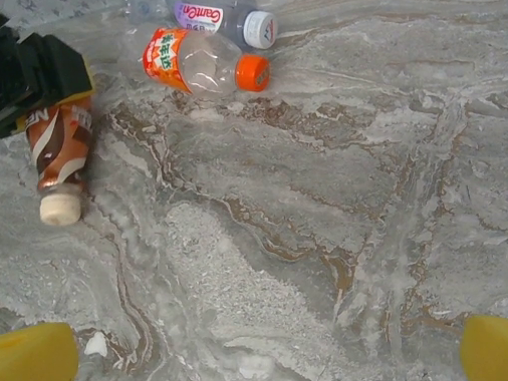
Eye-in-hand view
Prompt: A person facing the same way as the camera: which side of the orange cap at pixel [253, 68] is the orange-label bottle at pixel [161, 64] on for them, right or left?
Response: left

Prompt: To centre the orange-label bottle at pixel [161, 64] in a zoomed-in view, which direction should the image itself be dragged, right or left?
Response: right

